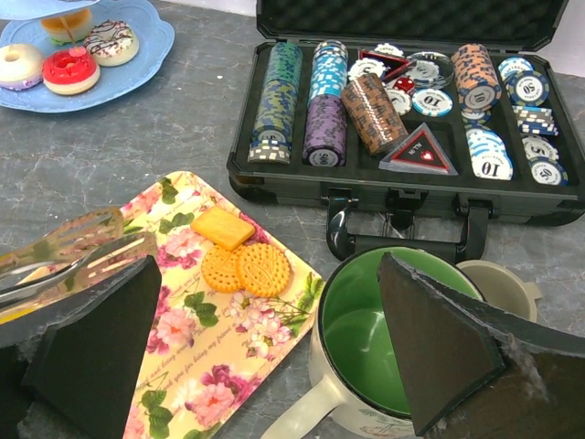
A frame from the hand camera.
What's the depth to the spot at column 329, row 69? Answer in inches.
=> I'd say 16.5 inches.
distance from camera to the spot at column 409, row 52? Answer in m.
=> The camera is 0.460 meters from the spot at column 409, row 52.
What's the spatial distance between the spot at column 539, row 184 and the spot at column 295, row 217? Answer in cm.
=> It comes to 22.1 centimeters.
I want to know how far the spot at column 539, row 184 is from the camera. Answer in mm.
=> Around 360 millimeters.
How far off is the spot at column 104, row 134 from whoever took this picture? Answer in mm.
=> Estimated at 458 millimeters.
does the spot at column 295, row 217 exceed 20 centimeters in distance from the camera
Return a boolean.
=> True
